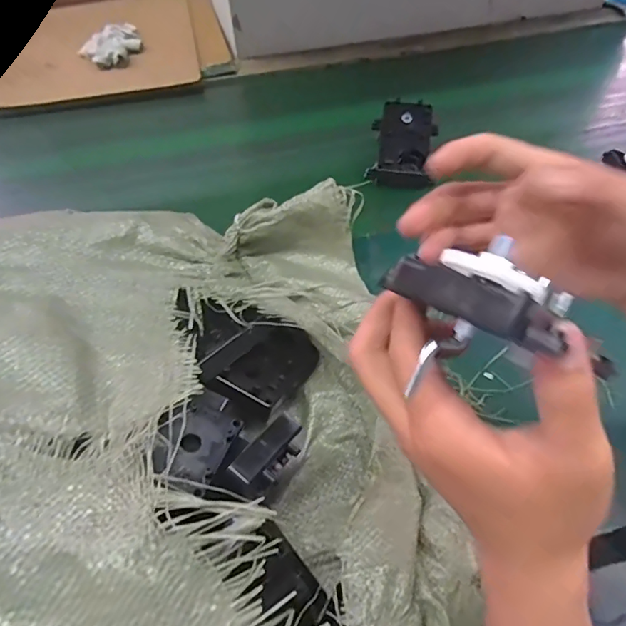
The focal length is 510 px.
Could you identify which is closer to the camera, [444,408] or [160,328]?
[444,408]

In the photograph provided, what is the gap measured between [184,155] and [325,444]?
475 mm

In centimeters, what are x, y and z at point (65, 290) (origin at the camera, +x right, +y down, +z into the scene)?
(-17.7, -1.6, 36.5)

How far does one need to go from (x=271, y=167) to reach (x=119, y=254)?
0.319m

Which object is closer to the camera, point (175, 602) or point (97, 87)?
point (175, 602)

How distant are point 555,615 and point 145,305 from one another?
0.320 meters

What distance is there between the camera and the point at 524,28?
0.882 metres

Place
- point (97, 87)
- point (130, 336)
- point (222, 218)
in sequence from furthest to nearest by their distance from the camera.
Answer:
point (97, 87) → point (222, 218) → point (130, 336)

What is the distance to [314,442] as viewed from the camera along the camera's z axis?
1.332ft

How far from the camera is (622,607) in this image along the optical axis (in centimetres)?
44.5

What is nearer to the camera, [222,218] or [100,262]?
[100,262]

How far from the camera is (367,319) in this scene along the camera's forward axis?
0.820 ft

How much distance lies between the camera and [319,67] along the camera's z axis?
2.774 ft

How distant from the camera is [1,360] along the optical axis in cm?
30.0

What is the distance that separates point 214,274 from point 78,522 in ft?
0.748

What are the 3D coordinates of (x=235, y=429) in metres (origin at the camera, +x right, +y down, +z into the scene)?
(-0.050, 0.075, 0.327)

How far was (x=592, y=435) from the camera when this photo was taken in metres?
0.199

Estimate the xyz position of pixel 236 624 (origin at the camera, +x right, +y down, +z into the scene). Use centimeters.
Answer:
(-3.7, 15.0, 24.5)

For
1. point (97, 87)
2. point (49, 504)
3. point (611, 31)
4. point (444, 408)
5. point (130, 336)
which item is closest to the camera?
point (444, 408)

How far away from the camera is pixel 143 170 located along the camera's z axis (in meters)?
0.679

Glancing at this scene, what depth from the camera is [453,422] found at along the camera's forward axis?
216 millimetres

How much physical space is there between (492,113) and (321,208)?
0.440 meters

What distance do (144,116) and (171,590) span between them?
0.697 m
